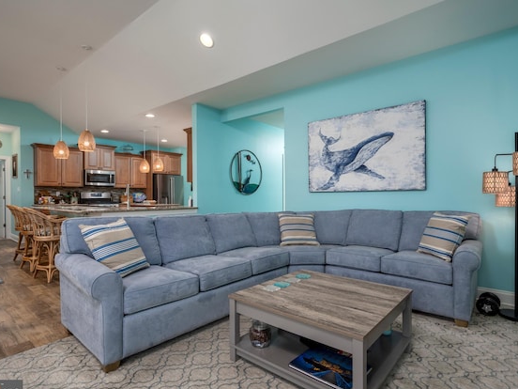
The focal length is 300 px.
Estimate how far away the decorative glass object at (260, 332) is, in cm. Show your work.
Endpoints: (259, 321), (259, 348)
Physical span ≈ 17.1 cm
Span in pixels = 348 - 321 = 27 px
Depth = focal length * physical span / span in pixels = 300 * 17.1 / 27 = 190.0 cm
